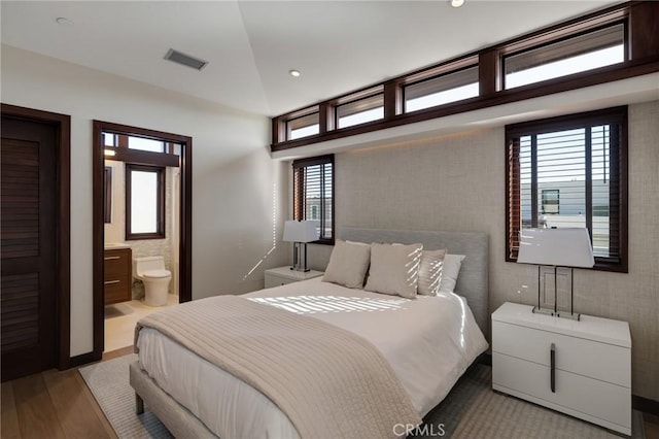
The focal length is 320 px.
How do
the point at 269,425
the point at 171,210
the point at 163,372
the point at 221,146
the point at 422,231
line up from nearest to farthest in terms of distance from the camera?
the point at 269,425, the point at 163,372, the point at 422,231, the point at 221,146, the point at 171,210

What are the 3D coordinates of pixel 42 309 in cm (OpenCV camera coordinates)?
(-261, 82, 294)

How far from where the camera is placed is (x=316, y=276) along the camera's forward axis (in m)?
4.03

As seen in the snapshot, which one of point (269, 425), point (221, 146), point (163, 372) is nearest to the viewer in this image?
point (269, 425)

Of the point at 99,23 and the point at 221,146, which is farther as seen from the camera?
the point at 221,146

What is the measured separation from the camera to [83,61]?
9.68ft

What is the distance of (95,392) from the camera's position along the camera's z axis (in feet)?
8.36

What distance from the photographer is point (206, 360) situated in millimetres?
1647

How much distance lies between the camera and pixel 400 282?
2791 mm

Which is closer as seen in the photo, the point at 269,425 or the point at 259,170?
the point at 269,425

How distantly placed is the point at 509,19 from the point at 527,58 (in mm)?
451

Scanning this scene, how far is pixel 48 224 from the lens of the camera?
9.71ft

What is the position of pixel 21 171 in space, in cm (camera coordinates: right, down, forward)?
(-270, -42, 283)

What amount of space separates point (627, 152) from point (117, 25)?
13.2 ft

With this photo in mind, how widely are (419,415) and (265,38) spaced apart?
3183 millimetres

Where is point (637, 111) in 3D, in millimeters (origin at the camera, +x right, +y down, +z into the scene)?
(2216, -773, 2320)

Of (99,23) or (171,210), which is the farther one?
(171,210)

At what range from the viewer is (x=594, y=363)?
2.11 metres

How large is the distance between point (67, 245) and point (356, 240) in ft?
9.35

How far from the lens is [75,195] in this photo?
2988 mm

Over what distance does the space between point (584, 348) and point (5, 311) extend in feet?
14.8

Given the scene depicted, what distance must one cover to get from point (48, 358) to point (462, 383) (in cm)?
366

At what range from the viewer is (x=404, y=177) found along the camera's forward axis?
3.58m
